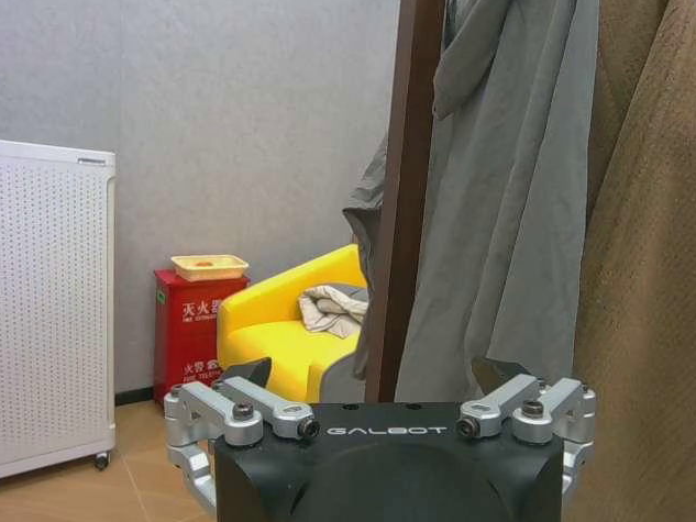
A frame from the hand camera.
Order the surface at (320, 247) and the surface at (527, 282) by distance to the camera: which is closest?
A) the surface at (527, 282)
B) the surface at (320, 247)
A)
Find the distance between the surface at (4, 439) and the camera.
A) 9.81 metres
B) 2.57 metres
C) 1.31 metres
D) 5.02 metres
C)
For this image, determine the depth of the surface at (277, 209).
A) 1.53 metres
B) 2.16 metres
B)
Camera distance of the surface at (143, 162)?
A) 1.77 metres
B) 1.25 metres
A)
